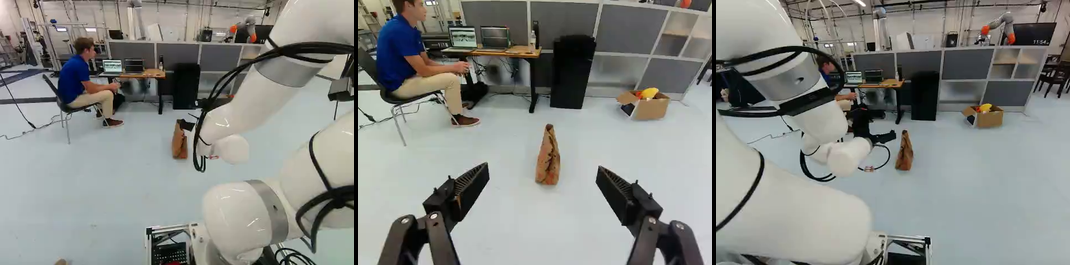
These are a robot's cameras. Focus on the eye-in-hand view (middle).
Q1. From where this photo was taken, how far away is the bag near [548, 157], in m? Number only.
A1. 0.911

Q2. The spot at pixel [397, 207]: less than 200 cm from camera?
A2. Yes

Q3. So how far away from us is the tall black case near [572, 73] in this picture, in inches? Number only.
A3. 65.3

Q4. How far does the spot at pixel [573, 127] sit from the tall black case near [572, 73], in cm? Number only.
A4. 64.8

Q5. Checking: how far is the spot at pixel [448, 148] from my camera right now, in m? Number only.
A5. 1.376

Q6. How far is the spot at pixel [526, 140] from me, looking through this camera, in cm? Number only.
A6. 144.4

